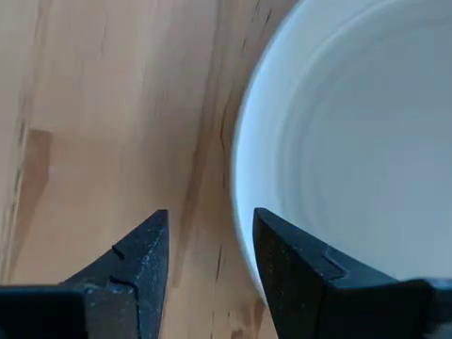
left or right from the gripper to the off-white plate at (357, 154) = right
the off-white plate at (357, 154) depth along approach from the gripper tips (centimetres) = 4.0
